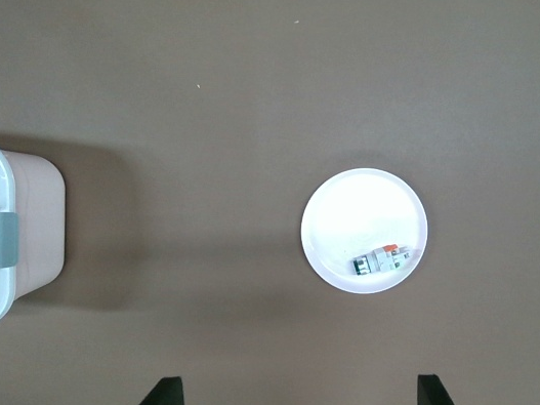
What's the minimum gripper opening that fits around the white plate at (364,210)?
18.4 centimeters
